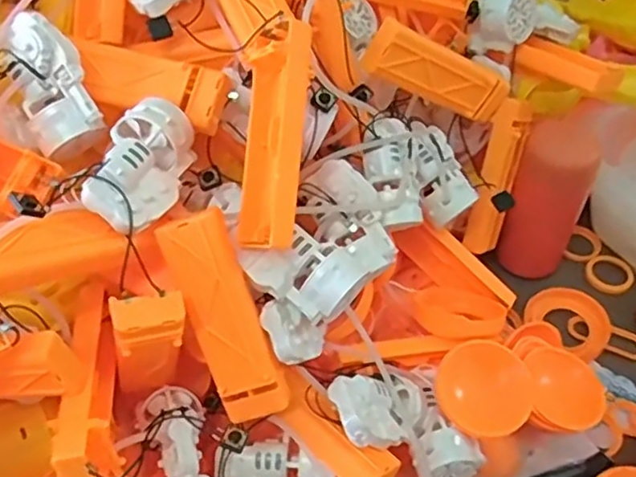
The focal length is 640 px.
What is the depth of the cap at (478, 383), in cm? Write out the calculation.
Endpoints: (434, 388), (533, 388)
Real size ≈ 5.8 cm
Apparent size = 533 - 434 = 99 px
Depth = focal length × real size / apparent size = 640 × 5.8 / 99 = 37.5 cm
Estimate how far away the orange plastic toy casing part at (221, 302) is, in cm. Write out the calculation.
Endpoints: (185, 218), (263, 417)
Real size ≈ 10.8 cm
Apparent size = √((263 - 185)² + (417 - 218)²) = 214 px
Depth = focal length × real size / apparent size = 640 × 10.8 / 214 = 32.3 cm
